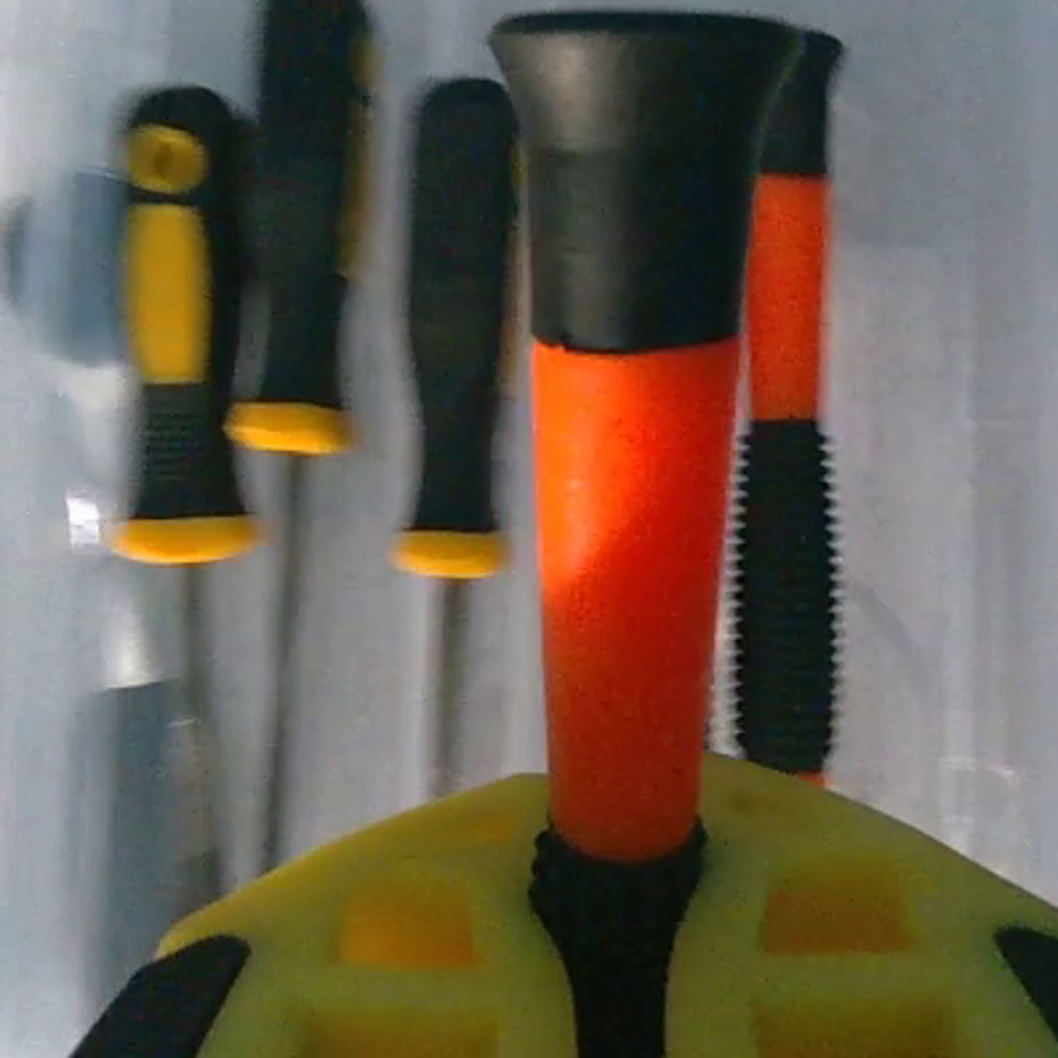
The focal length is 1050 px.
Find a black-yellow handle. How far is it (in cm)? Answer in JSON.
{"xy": [190, 518], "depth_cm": 13.1}
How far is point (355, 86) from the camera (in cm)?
13.0
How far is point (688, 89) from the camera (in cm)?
5.1
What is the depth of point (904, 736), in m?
0.240
